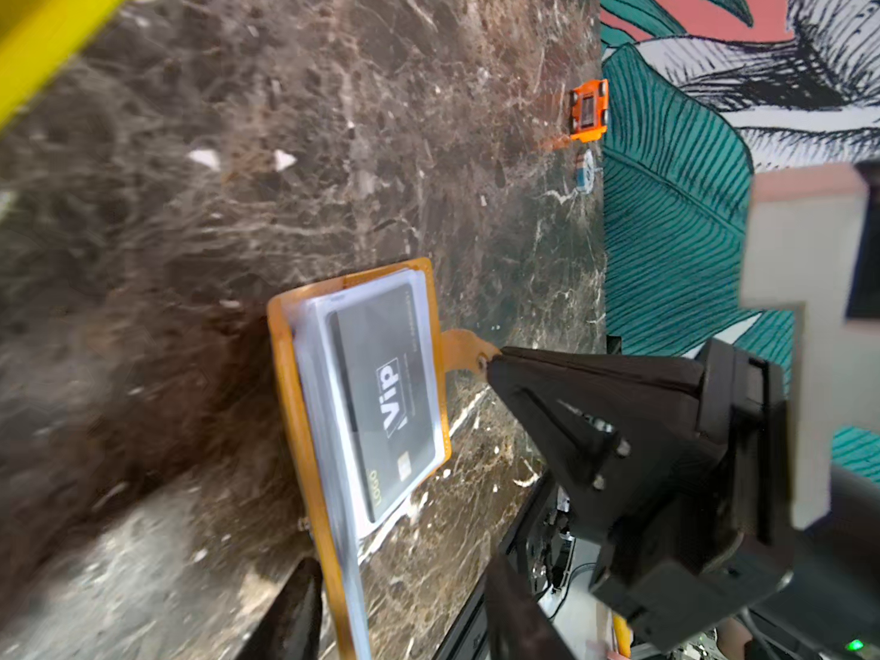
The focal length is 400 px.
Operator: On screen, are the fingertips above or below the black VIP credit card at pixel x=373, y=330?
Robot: below
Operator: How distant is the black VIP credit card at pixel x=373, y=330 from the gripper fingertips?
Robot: 3.7 inches
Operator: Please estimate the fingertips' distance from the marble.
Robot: 3.1 inches
